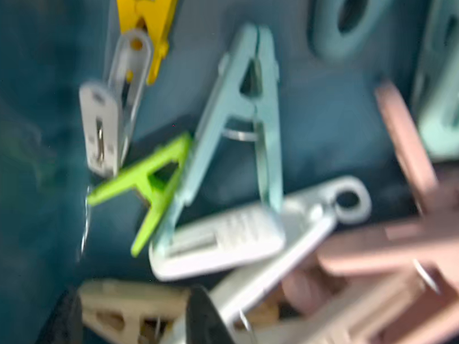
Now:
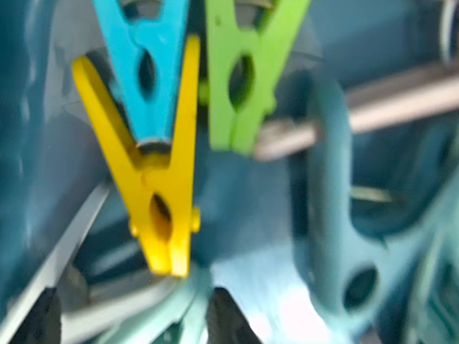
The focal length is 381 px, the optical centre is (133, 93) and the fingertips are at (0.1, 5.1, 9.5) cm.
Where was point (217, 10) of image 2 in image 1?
out of view
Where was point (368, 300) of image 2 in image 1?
[360, 21]
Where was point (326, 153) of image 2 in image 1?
out of view
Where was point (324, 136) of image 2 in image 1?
out of view
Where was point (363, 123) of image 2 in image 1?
out of view
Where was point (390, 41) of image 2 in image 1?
out of view
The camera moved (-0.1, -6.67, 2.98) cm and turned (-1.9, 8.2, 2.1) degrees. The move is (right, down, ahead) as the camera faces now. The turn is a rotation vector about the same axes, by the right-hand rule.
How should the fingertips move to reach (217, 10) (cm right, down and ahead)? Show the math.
In image 1: out of view, so can't triangulate
Depth: about 8.4 cm
Right of the camera = (x - centre x) * depth / focal length = (217 - 133) * 8.4 / 381 = 1.9 cm
Down from the camera = (y - centre y) * depth / focal length = (10 - 93) * 8.4 / 381 = -1.8 cm
Offset = (right, down, depth) - fingertips = (1.9, -1.8, 8.4) - (0.1, 5.1, 9.5) = (1.8, -6.9, -1.1) cm
Would closing now pinch that exact spot? no
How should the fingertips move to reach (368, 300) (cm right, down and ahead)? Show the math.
In image 1: (360, 21)
Lens distortion: small
Corrected for the turn = (360, 21) rotated by (1.9, -8.2, -2.1) degrees = (290, 6)
Parallax in y = 6 - 300 = -294 px
Pixels from centre = 6 - 93 = -87 px
Depth = (focal length * move down - pixels from centre * move ahead) / parallax = (381 * (-6.67) - (-87) * 2.98) / (-294) = (-2541.27 - (-259.26)) / (-294) = -2282.01 / (-294) = 7.8 cm
Right of the camera: about 4.8 cm
Down from the camera: about 3.9 cm
Offset = (right, down, depth) - fingertips = (4.8, 3.9, 7.8) - (0.1, 5.1, 9.5) = (4.7, -1.2, -1.7) cm
Would closing now pinch that exact spot? no
